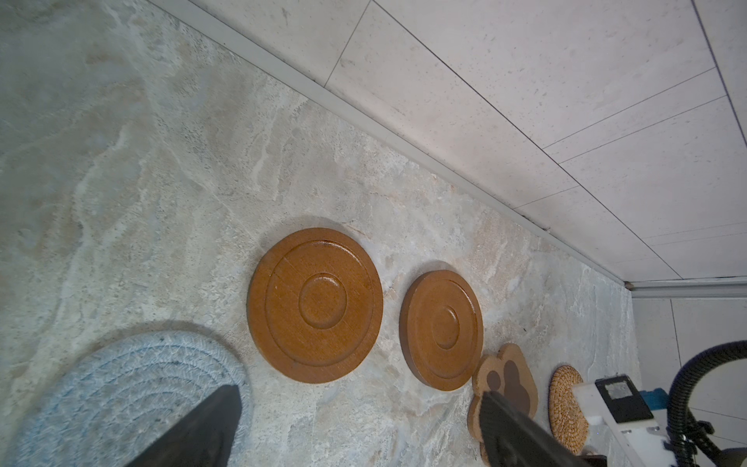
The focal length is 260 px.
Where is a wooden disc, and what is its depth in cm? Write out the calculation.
Pixel: (315, 304)
Endpoints: (247, 305), (382, 305)
Span in the image = 382 - 247 = 135 px
True span ≈ 10.8 cm
Depth = focal length · true span / span in the image = 260 · 10.8 / 135 = 20.8 cm
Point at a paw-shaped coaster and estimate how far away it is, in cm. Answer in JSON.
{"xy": [504, 375], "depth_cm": 30.7}
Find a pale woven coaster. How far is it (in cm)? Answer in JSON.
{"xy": [569, 425], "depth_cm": 36.5}
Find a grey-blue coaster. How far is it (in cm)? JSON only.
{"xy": [125, 394], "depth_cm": 14.7}
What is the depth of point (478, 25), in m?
0.20
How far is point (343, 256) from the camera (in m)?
0.22
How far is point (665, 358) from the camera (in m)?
0.55
